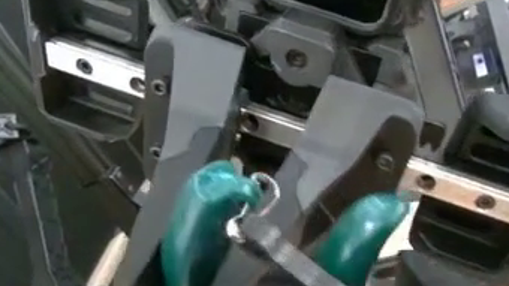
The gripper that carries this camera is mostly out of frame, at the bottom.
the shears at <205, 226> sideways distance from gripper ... 3 centimeters left.
